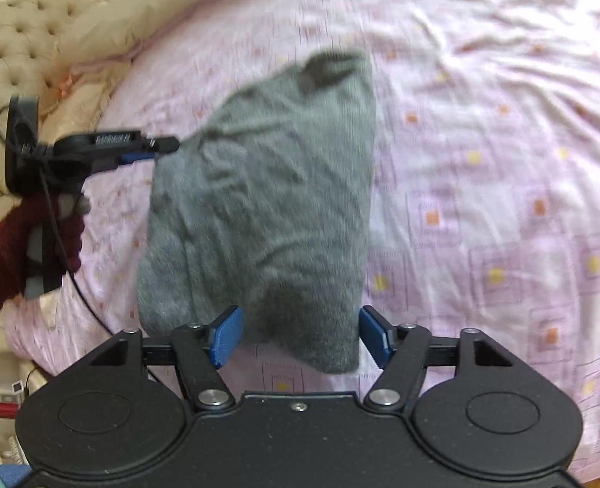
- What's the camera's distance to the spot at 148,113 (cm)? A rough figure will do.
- 41 cm.
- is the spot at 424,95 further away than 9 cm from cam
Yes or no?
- Yes.
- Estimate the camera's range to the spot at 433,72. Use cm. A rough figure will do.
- 20 cm.
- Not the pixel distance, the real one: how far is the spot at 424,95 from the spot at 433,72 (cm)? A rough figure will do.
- 3 cm.
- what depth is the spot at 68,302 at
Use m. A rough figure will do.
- 0.41 m.
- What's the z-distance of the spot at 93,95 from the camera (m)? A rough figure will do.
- 0.58 m.
